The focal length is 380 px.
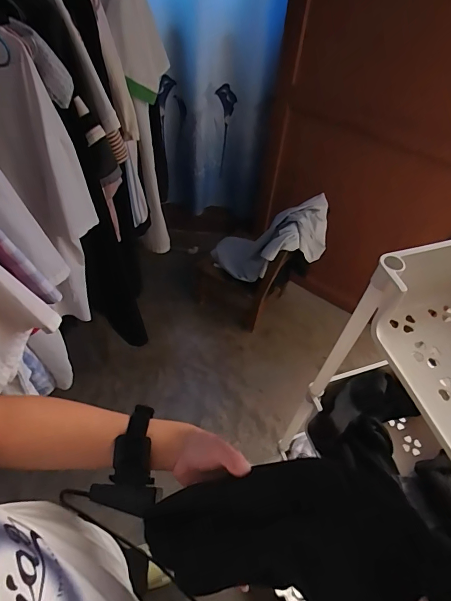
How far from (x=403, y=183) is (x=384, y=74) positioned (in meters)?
0.326

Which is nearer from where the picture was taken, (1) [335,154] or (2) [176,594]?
(2) [176,594]

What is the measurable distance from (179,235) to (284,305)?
68.4 cm

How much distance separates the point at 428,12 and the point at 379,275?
3.303 feet

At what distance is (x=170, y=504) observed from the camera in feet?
1.193

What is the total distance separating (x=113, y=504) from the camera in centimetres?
38.8

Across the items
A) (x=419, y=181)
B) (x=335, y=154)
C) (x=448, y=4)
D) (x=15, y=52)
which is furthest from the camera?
(x=335, y=154)

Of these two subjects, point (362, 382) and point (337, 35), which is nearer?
point (362, 382)

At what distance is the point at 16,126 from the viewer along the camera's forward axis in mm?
589

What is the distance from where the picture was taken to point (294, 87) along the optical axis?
125.5cm

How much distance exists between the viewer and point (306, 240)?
1.185 m

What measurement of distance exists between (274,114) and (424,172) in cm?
56.3

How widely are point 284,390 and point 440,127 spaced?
3.213 feet

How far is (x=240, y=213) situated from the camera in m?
1.766

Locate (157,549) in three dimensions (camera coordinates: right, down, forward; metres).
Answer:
(-0.062, 0.230, 0.347)

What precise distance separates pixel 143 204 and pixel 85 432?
0.952 m

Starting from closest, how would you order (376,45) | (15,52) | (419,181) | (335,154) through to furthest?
(15,52), (376,45), (419,181), (335,154)

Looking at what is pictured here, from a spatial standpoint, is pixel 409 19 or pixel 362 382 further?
pixel 409 19

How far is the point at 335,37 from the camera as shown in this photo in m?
1.097

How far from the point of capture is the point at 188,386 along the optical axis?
4.751 feet

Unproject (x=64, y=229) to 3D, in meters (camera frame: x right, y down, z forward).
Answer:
(-0.319, -0.141, 0.748)

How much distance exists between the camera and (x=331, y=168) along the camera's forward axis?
1.345m

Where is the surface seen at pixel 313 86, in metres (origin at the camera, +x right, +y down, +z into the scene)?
(0.286, -0.694, 1.219)
